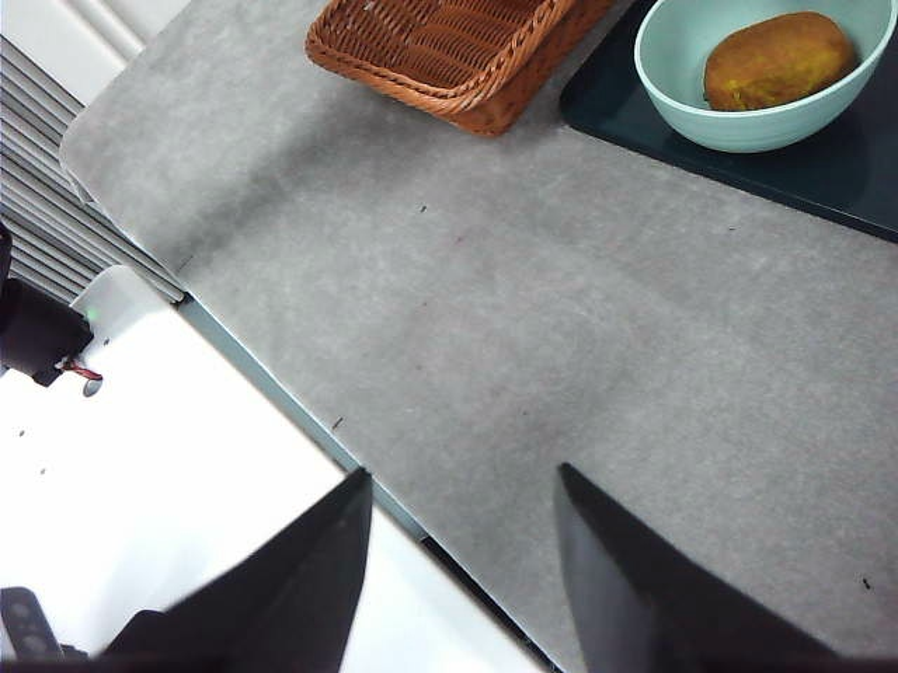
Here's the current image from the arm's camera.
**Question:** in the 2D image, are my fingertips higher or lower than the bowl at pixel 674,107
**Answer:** lower

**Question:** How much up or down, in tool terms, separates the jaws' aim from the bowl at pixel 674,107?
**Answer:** up by 6 centimeters

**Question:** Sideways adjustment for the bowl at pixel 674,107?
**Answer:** right by 11 centimeters

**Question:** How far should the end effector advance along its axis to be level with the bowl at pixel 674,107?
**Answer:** 24 centimeters

